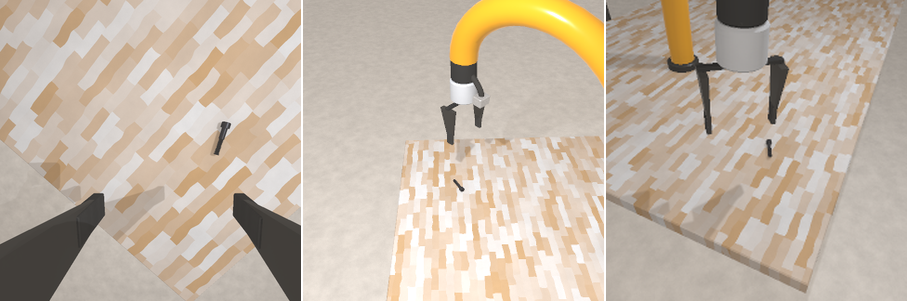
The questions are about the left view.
To bring the tool in line with the bolt, nudge it right.
To bring the jaws onto the bolt vertically in the wrist view, the gripper should travel 4.9 centimeters up.
The estimated depth of the bolt from the camera is 21.5 centimeters.
